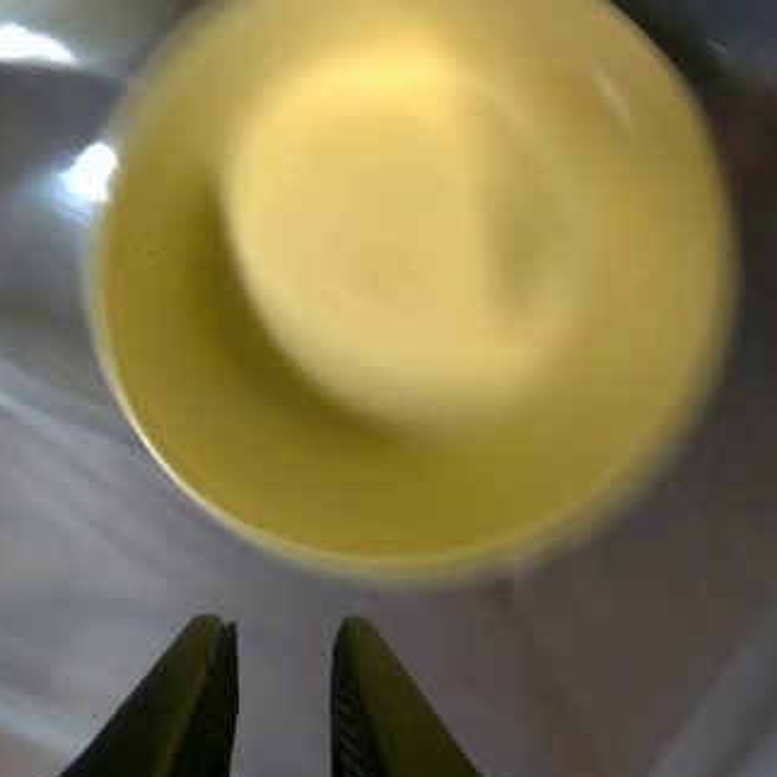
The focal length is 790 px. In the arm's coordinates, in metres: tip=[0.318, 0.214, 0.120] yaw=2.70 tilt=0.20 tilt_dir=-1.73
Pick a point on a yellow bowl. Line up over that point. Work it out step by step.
Yellow bowl: at (382, 500)
Going straight down, the gripper lands at: (300, 446)
Offset right in the image ~ 0.019 m
Offset up in the image ~ -0.011 m
Image right, in the arm's axes = (cos(yaw), sin(yaw)) = (cos(2.70), sin(2.70)) = (-0.904, 0.427)
Image up, in the arm's axes = (-sin(yaw), cos(yaw)) = (-0.427, -0.904)
Move = offset right * image right + offset up * image up = 0.019 * (-0.904, 0.427) + (-0.011) * (-0.427, -0.904) = (-0.012, 0.018) m
Goal = tip + move = (0.318, 0.214) + (-0.012, 0.018) = (0.306, 0.232) m
Distance to move = sqrt((-0.012)**2 + 0.018**2) = 0.022 m
Lined up before moving (within 0.02 m)? 0.022 >= 0.02, so no
